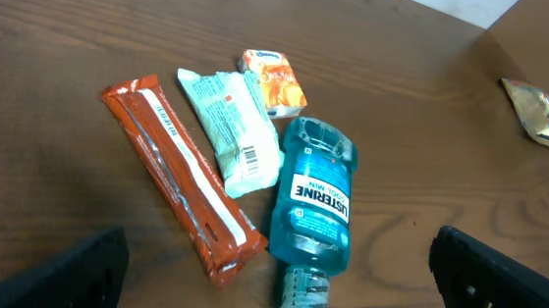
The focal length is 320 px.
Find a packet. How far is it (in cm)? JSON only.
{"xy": [228, 239], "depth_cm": 23.0}
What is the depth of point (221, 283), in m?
0.221
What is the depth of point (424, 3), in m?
0.800
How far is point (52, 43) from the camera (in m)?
0.267
